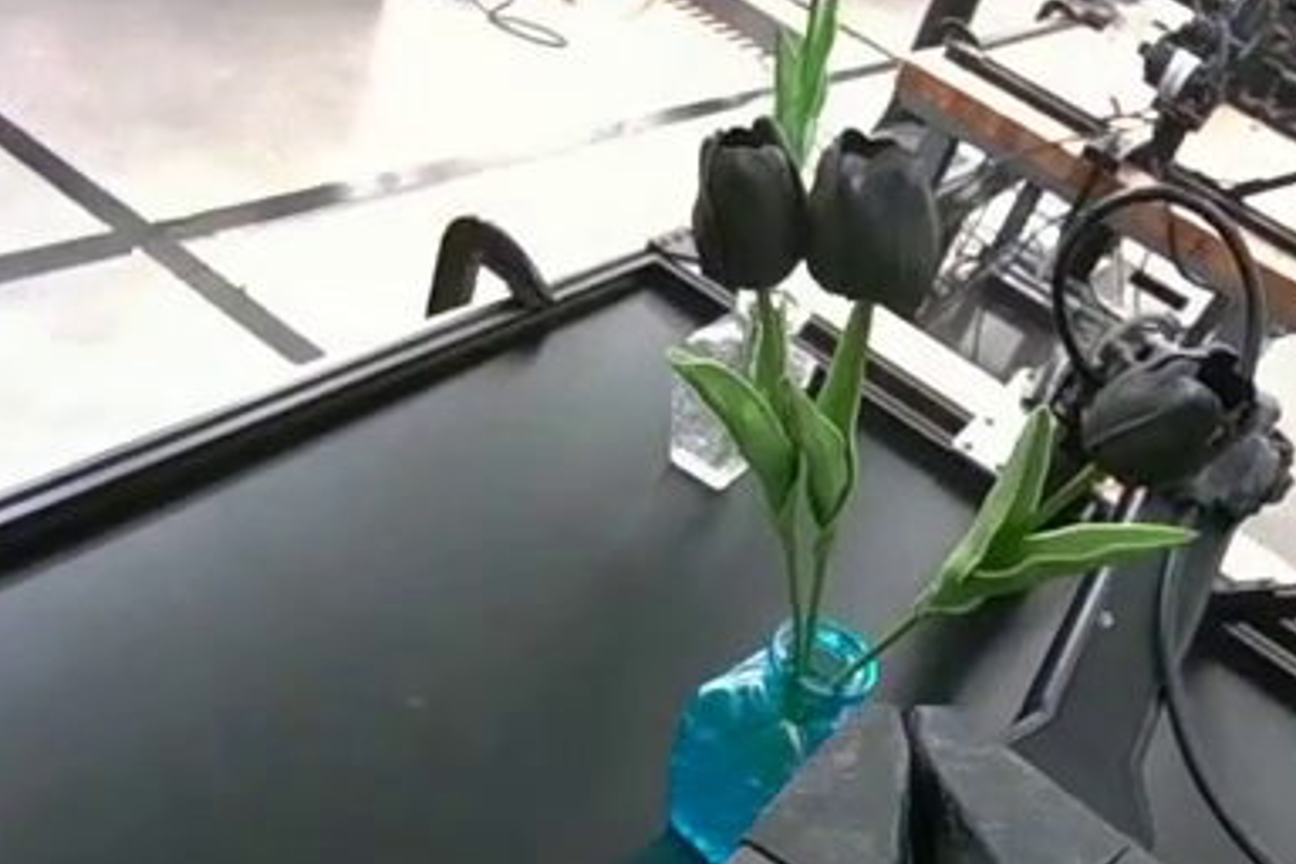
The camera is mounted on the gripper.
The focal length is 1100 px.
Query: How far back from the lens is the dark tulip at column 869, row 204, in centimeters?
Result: About 28.8 cm.
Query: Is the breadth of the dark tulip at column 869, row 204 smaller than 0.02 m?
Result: no
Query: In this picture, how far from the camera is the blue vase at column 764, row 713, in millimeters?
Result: Its depth is about 453 mm.
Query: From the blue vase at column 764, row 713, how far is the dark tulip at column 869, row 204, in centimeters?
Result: It comes to 22.9 cm.
